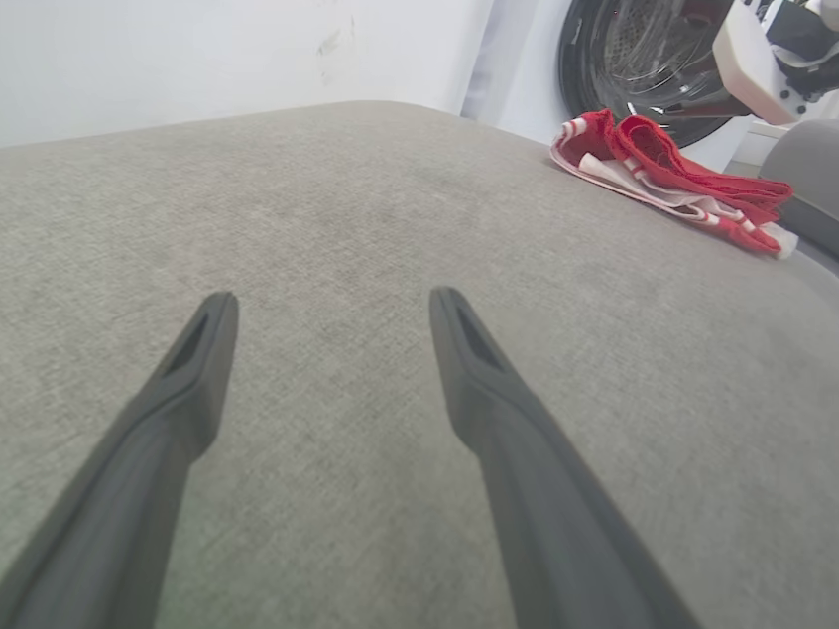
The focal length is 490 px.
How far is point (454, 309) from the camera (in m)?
0.10
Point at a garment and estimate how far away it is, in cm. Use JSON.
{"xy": [665, 177], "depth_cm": 34.9}
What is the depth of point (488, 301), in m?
0.20
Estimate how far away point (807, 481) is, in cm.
15.7
